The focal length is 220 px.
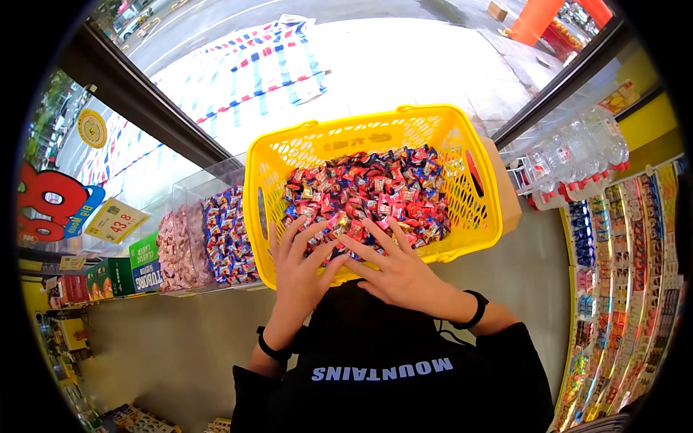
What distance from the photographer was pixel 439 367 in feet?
0.689

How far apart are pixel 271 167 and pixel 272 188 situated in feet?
0.159

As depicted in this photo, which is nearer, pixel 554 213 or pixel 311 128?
pixel 311 128

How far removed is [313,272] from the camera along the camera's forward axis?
296mm

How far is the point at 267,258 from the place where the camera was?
37.6 cm

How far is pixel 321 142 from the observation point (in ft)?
1.488

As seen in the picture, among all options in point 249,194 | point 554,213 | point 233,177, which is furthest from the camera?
point 554,213

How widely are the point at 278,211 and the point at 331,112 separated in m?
1.549

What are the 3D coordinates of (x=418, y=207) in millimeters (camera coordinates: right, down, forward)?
(158, -44, 539)

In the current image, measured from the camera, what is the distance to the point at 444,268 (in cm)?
202.2

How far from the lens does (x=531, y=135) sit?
1253 millimetres

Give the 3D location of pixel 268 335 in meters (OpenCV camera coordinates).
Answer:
(-0.145, 0.186, 0.317)

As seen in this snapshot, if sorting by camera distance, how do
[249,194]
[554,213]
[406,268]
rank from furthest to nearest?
[554,213] > [249,194] > [406,268]

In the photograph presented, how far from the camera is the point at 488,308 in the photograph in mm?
322

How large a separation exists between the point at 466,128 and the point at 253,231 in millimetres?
472

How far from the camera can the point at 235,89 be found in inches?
72.15

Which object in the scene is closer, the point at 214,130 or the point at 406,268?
the point at 406,268

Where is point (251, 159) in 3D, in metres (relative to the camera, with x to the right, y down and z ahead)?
(-0.206, -0.130, 0.394)

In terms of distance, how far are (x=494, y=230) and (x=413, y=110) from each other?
290 mm

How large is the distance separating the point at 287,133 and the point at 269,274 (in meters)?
0.272

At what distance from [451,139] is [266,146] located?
16.38 inches

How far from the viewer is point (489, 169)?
372 millimetres

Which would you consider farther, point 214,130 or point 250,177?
point 214,130
